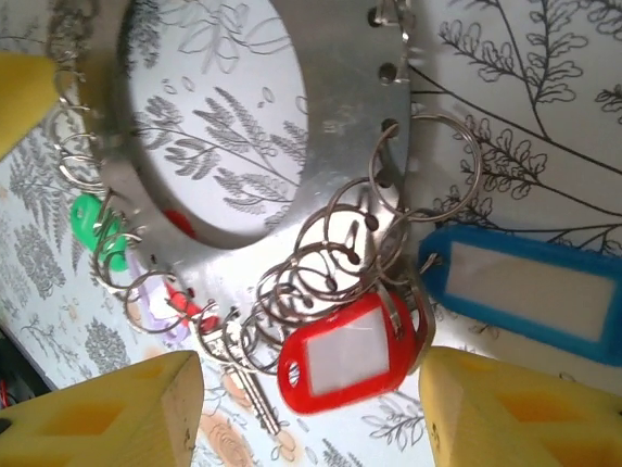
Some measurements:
The camera is separated from the red tag seen at column 344, row 358 by 4.1 inches.
A gripper closing on the red tag seen at column 344, row 358 needs an opening of about 0.8 inches.
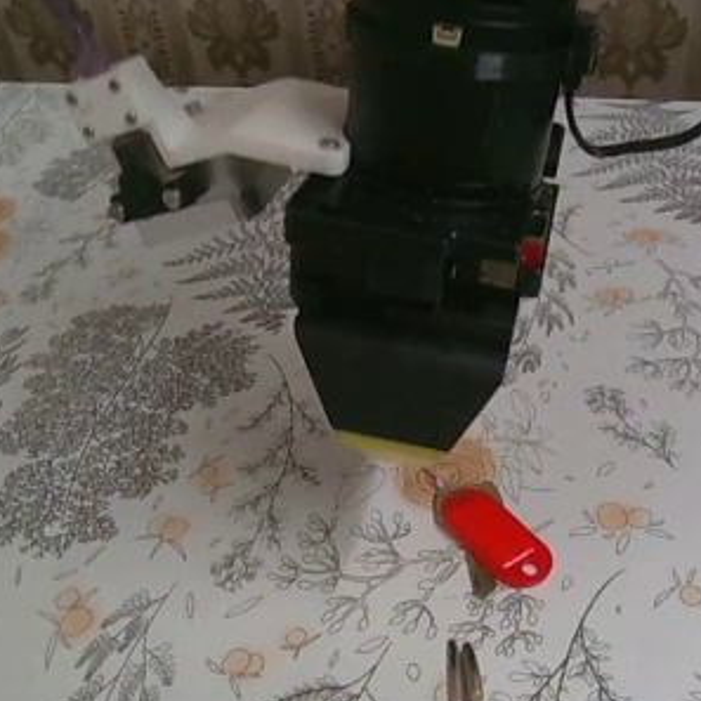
The camera is separated from the red-tagged key by 13.0 inches.
A gripper closing on the red-tagged key needs an opening of about 0.9 inches.
